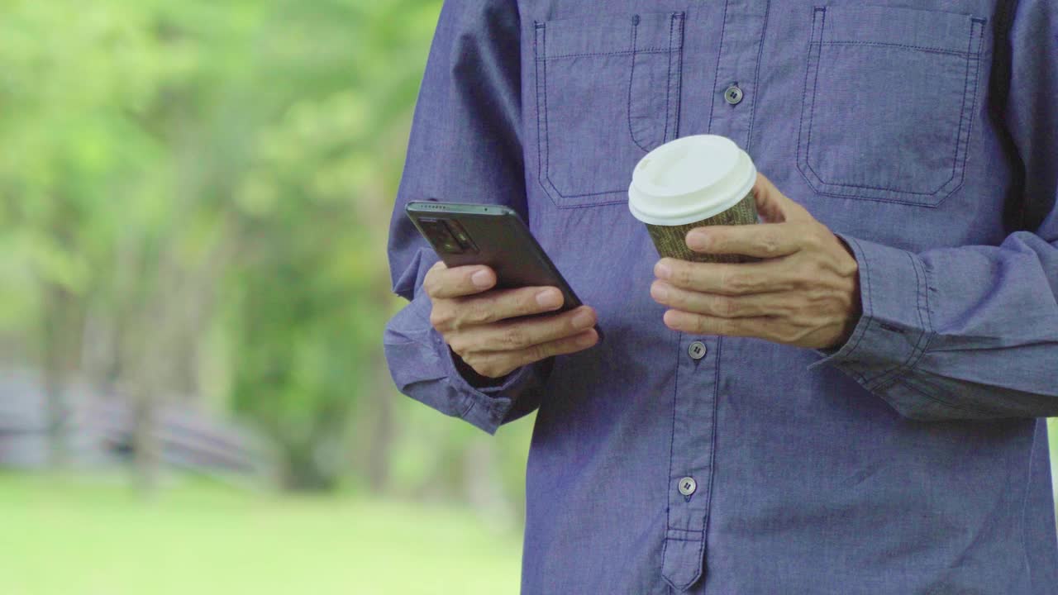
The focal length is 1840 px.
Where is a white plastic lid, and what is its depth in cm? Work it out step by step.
Position in the image: (690, 180)
Edges: (628, 199), (752, 161)
Span in the image = √((752 - 628)² + (199 - 161)²) = 130 px
Actual span ≈ 8.8 cm
Distance from the camera = focal length · actual span / span in the image = 1840 · 8.8 / 130 = 124.6 cm
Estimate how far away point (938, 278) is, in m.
1.352
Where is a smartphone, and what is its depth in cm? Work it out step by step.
Position in the image: (489, 244)
Edges: (408, 203), (580, 301)
Span in the image = √((580 - 408)² + (301 - 203)²) = 198 px
Actual span ≈ 14.5 cm
Distance from the camera = focal length · actual span / span in the image = 1840 · 14.5 / 198 = 134.7 cm
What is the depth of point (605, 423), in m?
1.474
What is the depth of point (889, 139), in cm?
143.7
